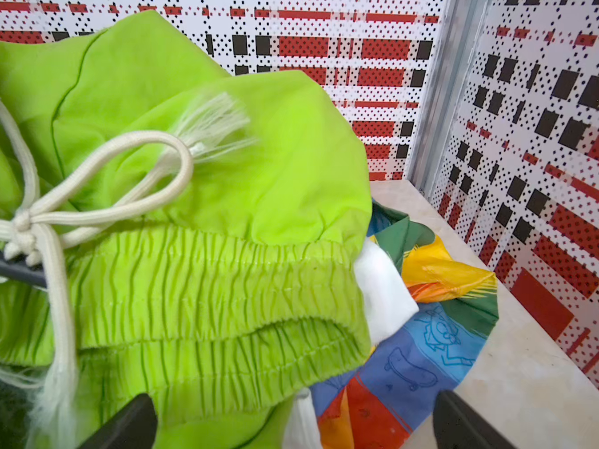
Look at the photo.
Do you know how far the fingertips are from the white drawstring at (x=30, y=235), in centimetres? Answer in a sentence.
The straight-line distance between the gripper tips and the white drawstring at (x=30, y=235) is 10 cm.
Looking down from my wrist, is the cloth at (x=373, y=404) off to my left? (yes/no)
no
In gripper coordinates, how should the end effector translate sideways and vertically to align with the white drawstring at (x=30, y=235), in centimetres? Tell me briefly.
Go 9 cm to the left and 4 cm up.
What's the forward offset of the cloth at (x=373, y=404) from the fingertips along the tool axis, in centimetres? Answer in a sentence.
The forward offset of the cloth at (x=373, y=404) from the gripper's fingertips along the approach axis is 7 cm.
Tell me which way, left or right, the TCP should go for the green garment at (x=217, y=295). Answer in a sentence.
From the hand's current position, the green garment at (x=217, y=295) is to the left.
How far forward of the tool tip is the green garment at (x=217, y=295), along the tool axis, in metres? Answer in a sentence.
Moving straight along its axis, the tool tip reaches the level of the green garment at (x=217, y=295) after 0.03 m.
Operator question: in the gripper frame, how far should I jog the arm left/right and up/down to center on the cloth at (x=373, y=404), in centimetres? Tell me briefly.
Go 5 cm to the right and 10 cm down.
